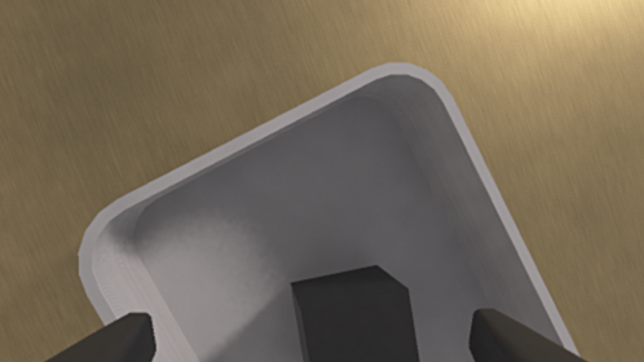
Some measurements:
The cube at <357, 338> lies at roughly 17.9 cm from the camera.
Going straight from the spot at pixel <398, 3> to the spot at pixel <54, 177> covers 18.8 cm.
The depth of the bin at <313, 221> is 22.0 cm.
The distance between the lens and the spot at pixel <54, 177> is 20.2 cm.
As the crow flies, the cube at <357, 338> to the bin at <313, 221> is 6.2 cm.
